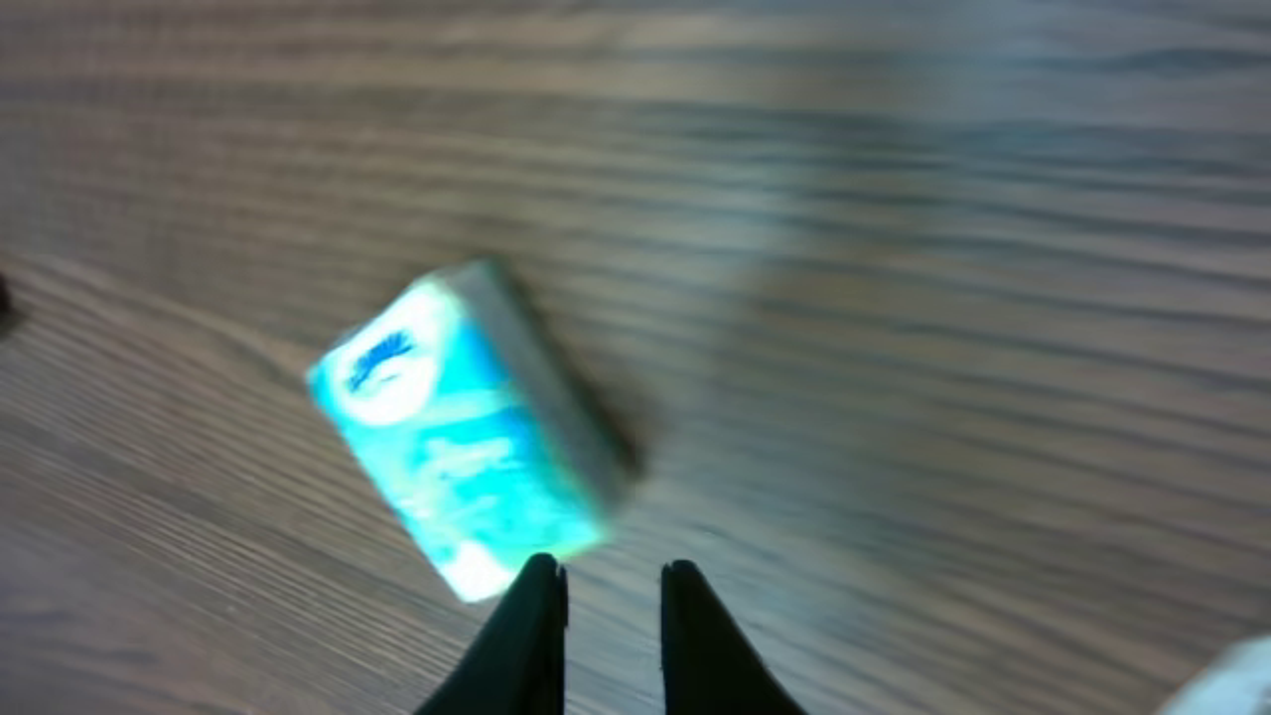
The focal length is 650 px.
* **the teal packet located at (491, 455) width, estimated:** 5 cm.
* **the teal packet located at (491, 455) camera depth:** 15 cm.
